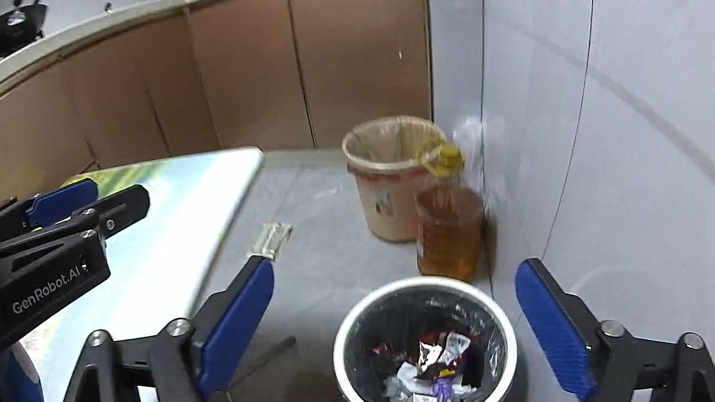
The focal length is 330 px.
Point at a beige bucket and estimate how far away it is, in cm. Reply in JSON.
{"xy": [388, 181], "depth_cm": 77.3}
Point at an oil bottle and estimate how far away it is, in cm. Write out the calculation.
Position in the image: (448, 234)
Endpoints: (416, 208), (483, 214)
Size in the image = sqrt((483 - 416)^2 + (214 - 208)^2) = 67 px
Physical size: about 14.5 cm
Distance = focal length * physical size / size in the image = 330 * 14.5 / 67 = 71.4 cm
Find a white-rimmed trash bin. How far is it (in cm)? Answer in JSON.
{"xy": [351, 318], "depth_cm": 43.6}
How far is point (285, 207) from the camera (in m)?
1.100
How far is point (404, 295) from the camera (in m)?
0.483
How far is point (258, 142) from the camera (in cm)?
125.3
